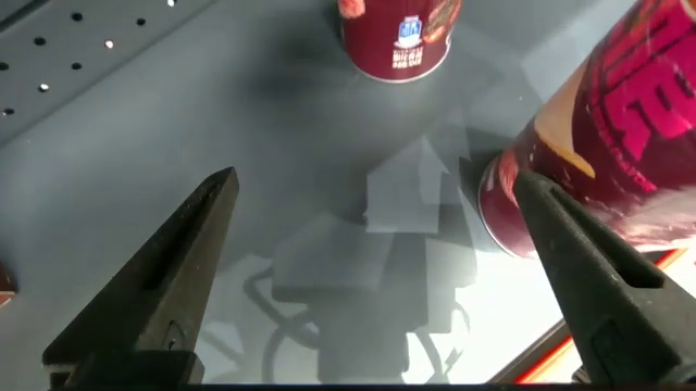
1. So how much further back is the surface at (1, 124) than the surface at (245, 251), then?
I'd say 1 inch.
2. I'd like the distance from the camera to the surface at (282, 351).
Maybe 7 inches.
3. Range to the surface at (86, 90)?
Estimated at 9 inches.
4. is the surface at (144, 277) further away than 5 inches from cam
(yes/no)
No
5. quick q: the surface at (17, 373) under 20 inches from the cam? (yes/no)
Yes
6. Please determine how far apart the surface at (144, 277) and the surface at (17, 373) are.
Estimated: 7 inches.
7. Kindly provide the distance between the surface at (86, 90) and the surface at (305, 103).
Looks like 6 inches.
